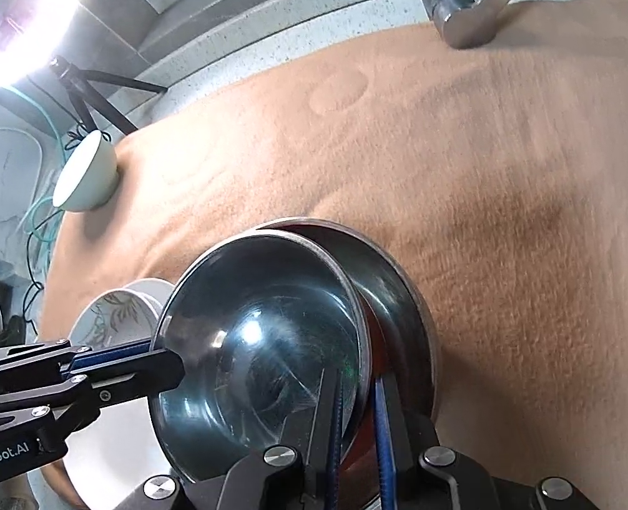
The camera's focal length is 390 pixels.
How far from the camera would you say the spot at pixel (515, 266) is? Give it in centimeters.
18 centimeters.
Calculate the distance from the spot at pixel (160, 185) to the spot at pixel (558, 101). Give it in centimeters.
36 centimeters.
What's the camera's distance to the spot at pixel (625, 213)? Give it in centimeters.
16 centimeters.
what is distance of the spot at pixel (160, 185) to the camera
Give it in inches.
15 inches.
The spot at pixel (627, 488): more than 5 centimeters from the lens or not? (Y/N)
Y.
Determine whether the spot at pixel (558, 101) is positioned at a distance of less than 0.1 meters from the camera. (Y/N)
N.
